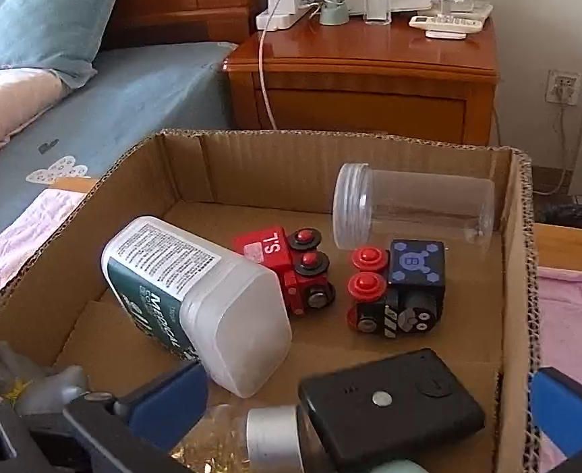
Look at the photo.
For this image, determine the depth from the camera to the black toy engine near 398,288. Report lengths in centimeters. From the viewpoint of this photo, the black toy engine near 398,288 is 24.5 centimeters away.
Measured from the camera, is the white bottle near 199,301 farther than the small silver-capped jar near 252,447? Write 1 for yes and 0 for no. 1
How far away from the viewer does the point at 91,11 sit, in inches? From where the picture was taken, the point at 91,11 is about 35.5 inches away.
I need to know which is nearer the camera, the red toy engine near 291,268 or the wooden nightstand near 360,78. Of the two, the red toy engine near 291,268 and the wooden nightstand near 360,78, the one nearest the camera is the red toy engine.
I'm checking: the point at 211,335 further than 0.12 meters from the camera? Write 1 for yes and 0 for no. 1
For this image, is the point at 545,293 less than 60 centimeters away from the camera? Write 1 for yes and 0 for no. 1
